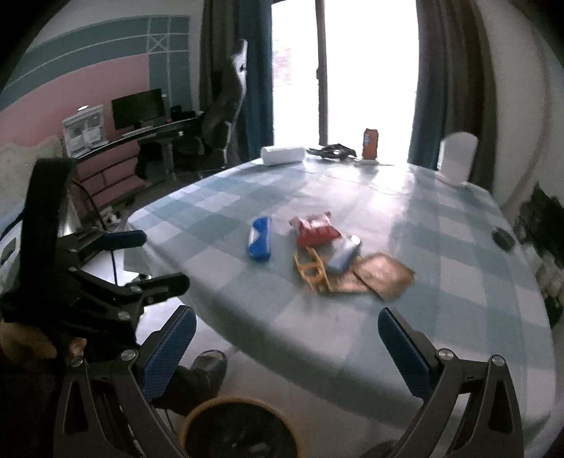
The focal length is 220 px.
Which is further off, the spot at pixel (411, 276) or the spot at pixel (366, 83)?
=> spot at pixel (366, 83)
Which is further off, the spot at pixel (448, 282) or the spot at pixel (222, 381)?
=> spot at pixel (222, 381)
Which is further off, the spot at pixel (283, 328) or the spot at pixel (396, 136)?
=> spot at pixel (396, 136)
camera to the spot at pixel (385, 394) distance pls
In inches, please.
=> 5.0
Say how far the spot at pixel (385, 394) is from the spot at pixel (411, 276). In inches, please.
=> 5.5
